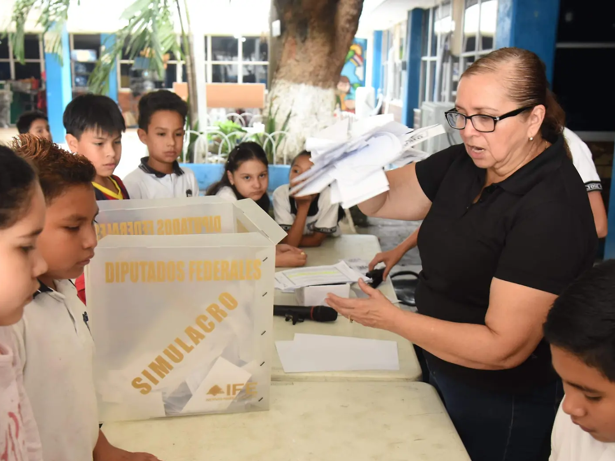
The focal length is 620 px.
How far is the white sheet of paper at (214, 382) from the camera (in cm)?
122.9
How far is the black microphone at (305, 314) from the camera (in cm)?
173.2
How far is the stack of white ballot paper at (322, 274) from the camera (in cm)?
194.4
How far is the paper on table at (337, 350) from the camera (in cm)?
151.1
